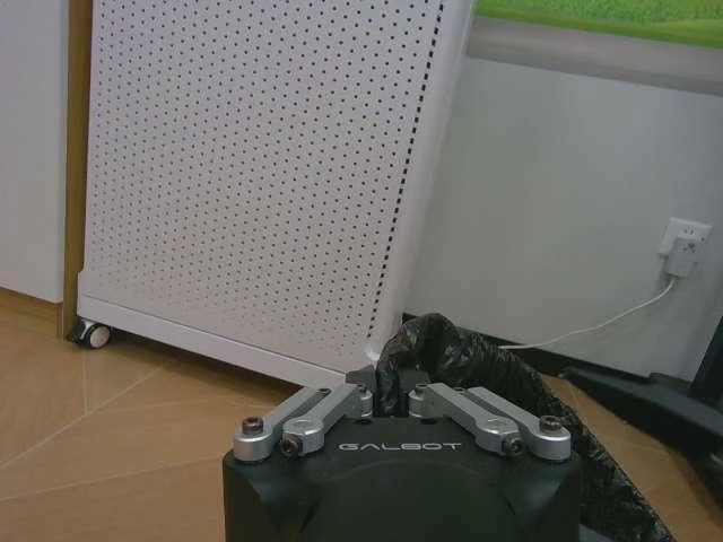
Pixel (59,166) has a depth from the camera of twenty-nine inches.
From the camera's viewpoint, the farther of pixel (46,116) and pixel (688,145) is pixel (688,145).
In this image, the depth of pixel (470,248) is roughly forty-three inches.
Comparing pixel (5,189) with pixel (621,351), the object at greater depth is pixel (621,351).
distance from pixel (621,351) to pixel (470,248) is roughly seventeen inches
